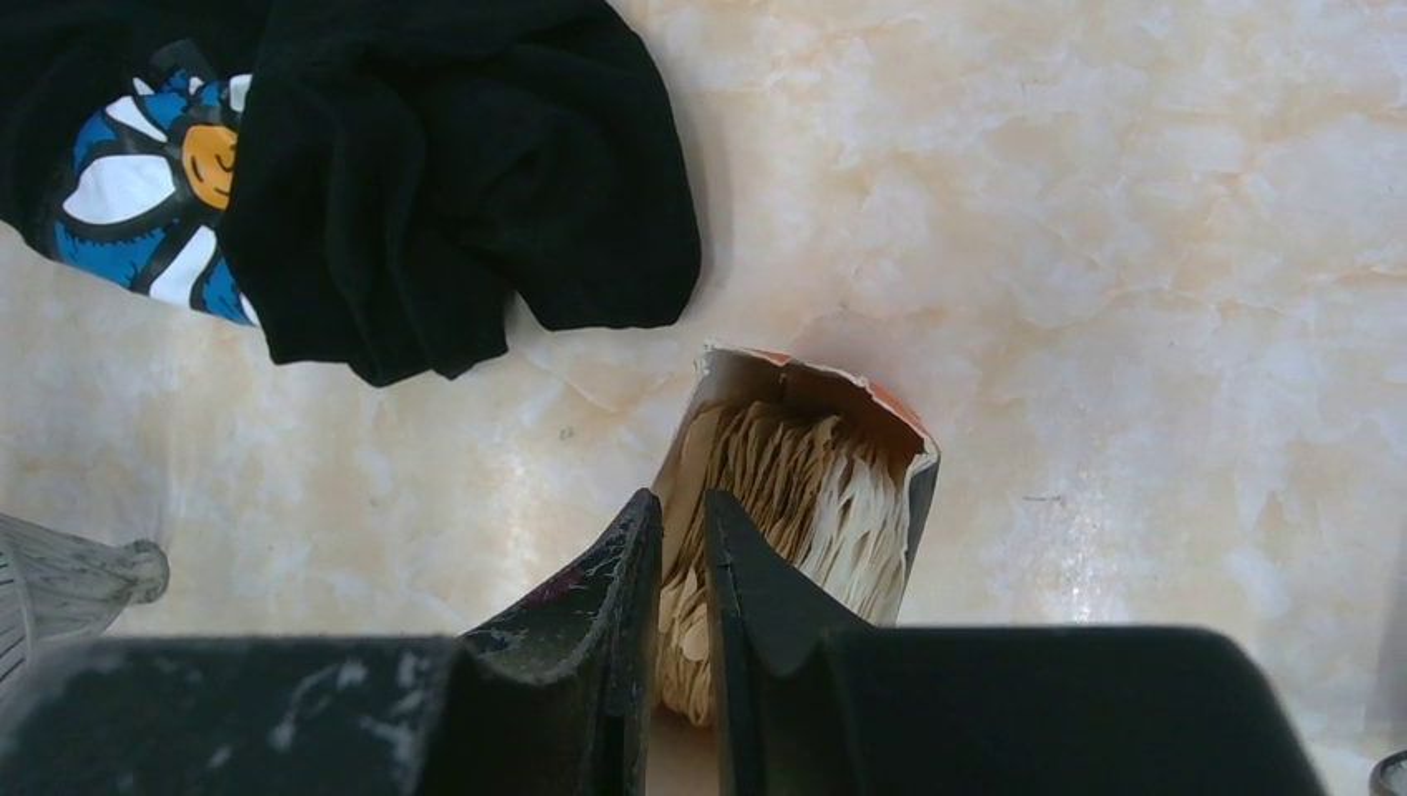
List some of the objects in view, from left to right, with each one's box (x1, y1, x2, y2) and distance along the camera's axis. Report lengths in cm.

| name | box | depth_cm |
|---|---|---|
| black t-shirt | [0, 0, 700, 385] | 23.5 |
| open cardboard box | [654, 343, 939, 725] | 15.7 |

